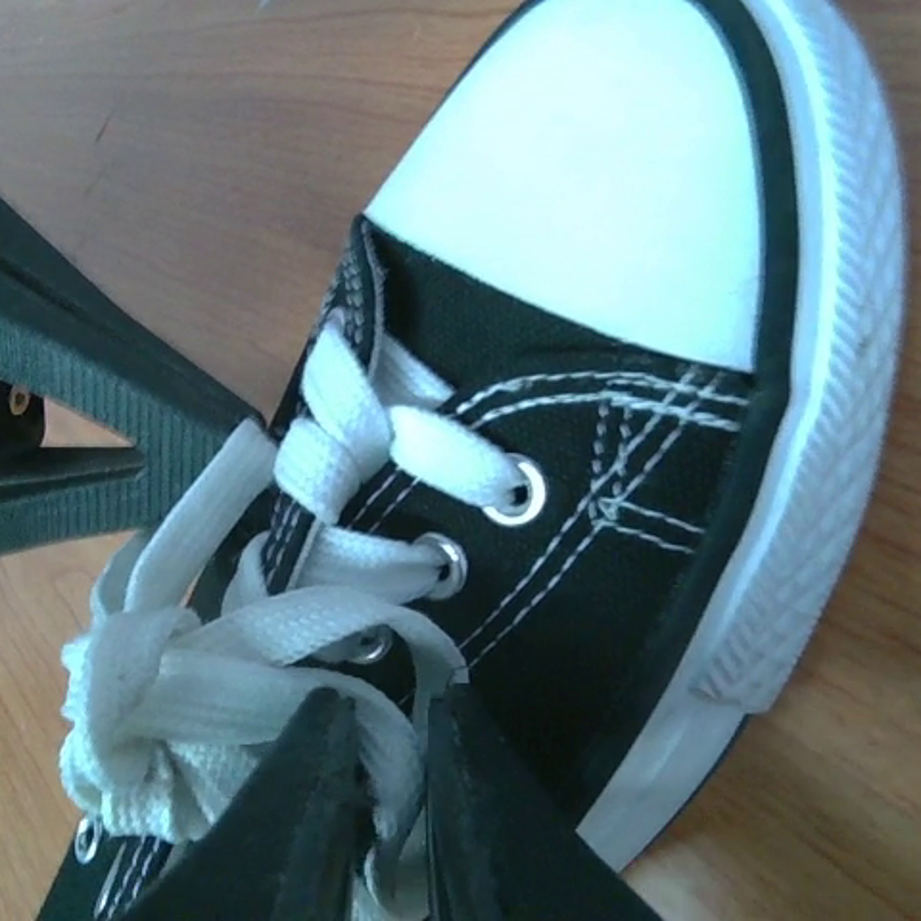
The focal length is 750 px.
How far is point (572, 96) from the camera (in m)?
0.100
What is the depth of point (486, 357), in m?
0.102
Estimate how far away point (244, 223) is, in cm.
21.6
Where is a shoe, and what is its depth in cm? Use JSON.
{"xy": [563, 461], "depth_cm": 9.2}
